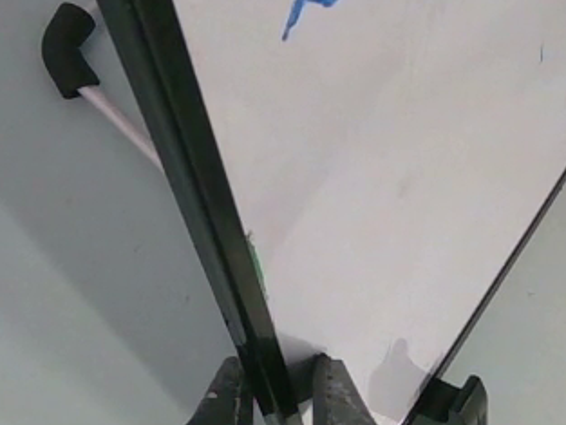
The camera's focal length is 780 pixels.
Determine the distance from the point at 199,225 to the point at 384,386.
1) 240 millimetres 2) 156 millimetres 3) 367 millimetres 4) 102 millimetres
4) 102 millimetres
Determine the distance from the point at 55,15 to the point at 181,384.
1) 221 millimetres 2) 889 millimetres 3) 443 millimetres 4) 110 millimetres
4) 110 millimetres
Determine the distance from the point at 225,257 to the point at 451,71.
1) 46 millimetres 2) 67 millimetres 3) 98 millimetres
2) 67 millimetres
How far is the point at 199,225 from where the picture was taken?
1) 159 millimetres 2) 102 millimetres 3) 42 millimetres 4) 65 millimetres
2) 102 millimetres
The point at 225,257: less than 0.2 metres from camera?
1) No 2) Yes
2) Yes
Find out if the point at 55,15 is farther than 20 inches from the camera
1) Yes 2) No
2) No
